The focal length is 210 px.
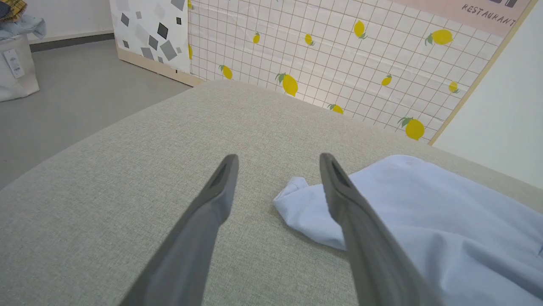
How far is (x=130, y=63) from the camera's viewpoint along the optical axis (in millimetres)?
1255

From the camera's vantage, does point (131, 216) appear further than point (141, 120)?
No

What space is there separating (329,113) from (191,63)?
3.071 ft

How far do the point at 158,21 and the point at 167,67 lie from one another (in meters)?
0.23

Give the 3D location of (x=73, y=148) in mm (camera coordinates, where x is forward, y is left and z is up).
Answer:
(265, 263, -3)

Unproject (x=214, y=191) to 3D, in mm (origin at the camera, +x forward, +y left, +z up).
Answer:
(83, 23, -18)

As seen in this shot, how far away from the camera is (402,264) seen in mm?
55

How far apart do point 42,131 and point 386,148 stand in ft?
3.69

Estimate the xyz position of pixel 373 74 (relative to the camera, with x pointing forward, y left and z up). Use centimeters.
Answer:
(83.6, -41.6, 29.1)

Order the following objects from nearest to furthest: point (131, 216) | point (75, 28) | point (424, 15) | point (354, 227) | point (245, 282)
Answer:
1. point (354, 227)
2. point (245, 282)
3. point (131, 216)
4. point (424, 15)
5. point (75, 28)

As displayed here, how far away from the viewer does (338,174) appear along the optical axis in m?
0.09

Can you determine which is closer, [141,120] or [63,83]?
[141,120]

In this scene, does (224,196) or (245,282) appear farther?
(245,282)

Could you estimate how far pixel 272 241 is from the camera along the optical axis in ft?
0.66

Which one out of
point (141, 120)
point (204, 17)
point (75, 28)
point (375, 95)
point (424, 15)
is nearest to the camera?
point (141, 120)

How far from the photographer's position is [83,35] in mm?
1363

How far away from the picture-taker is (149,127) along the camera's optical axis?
30.7cm

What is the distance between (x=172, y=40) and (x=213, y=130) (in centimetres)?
101.2

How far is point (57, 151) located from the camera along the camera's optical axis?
677 millimetres

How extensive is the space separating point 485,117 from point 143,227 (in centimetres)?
132.5

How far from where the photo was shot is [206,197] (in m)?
0.08

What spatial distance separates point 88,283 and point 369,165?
12.92 inches

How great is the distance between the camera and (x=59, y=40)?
4.107 ft
